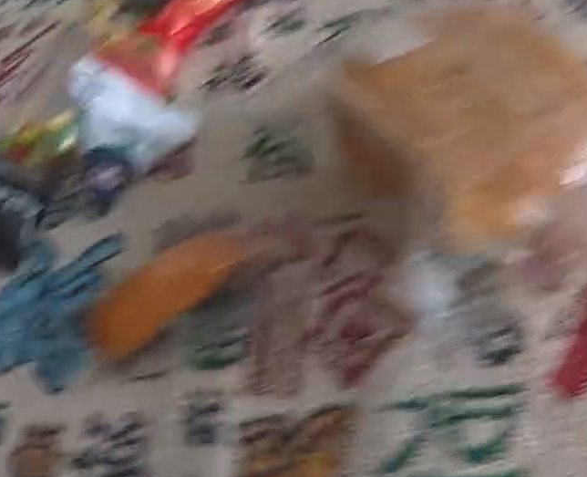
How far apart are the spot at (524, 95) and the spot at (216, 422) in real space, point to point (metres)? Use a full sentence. The distance from the spot at (524, 95) to the spot at (216, 422) is 0.13 m.
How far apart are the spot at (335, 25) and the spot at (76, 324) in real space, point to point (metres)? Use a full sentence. The distance from the spot at (335, 25) to the spot at (76, 324) is 0.19 m.
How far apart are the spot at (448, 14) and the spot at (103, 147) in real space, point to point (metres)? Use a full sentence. The distance from the spot at (448, 14) to the spot at (103, 147) is 0.14 m.
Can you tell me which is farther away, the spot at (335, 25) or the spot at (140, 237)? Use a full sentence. When the spot at (335, 25) and the spot at (140, 237) are compared by camera distance, the farther is the spot at (335, 25).
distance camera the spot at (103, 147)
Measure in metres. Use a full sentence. The spot at (103, 147) has a depth from the camera of 0.21 m.
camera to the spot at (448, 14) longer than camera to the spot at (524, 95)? yes
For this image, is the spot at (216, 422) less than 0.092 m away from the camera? no
